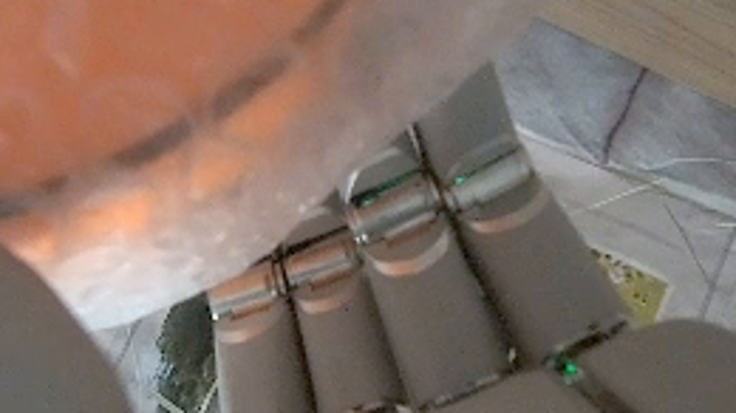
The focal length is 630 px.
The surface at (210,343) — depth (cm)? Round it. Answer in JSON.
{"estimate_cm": 49}
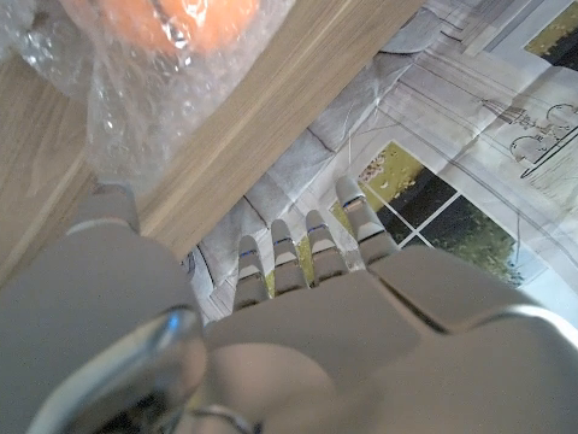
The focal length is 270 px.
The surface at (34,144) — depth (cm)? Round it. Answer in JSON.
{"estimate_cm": 20}
